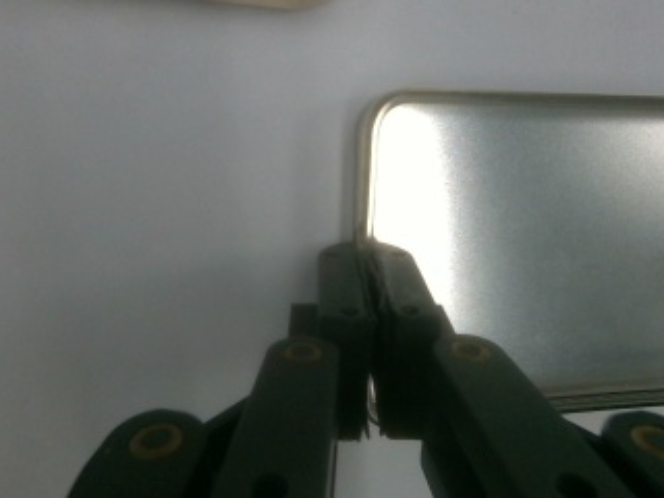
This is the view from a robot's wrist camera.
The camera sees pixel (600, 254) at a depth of 125 millimetres.
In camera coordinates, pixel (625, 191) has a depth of 123 millimetres.
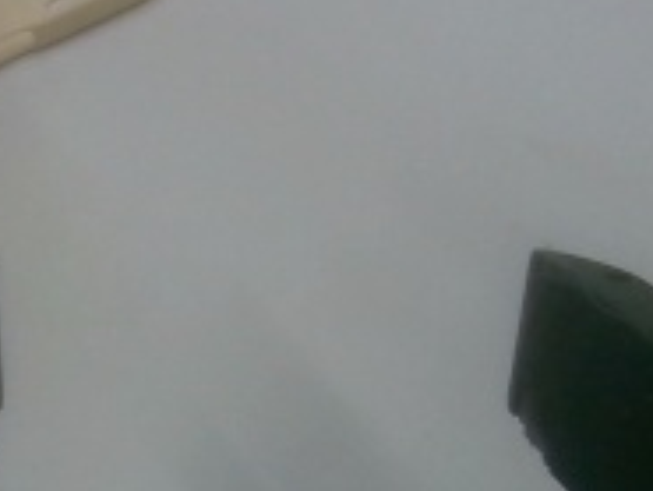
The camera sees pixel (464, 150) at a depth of 247 millimetres.
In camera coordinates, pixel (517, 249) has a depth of 224 millimetres.
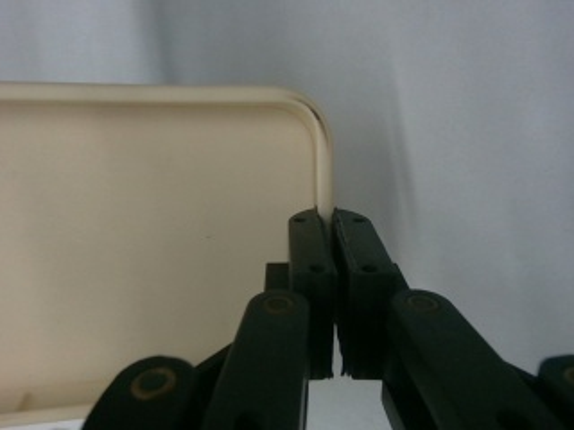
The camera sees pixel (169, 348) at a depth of 117 millimetres.
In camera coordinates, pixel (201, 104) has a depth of 95 millimetres.
